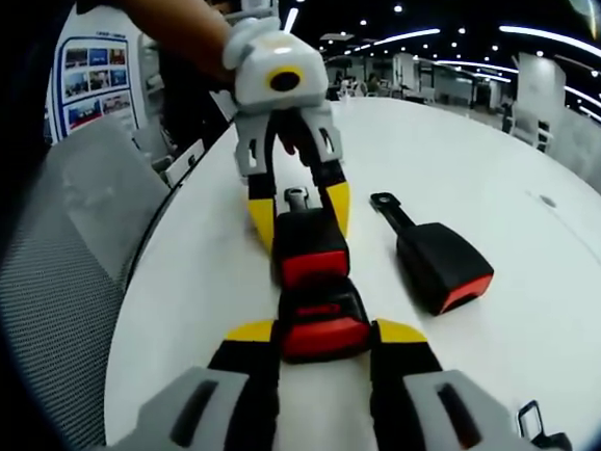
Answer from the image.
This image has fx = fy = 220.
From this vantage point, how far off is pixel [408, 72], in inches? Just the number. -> 170.4
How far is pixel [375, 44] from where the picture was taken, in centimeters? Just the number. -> 438.3
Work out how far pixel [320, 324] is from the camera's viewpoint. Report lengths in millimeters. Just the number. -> 103
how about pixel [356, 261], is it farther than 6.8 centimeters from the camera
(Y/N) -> Y
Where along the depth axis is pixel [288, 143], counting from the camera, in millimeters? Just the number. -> 230
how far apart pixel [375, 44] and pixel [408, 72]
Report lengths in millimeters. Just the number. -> 1300
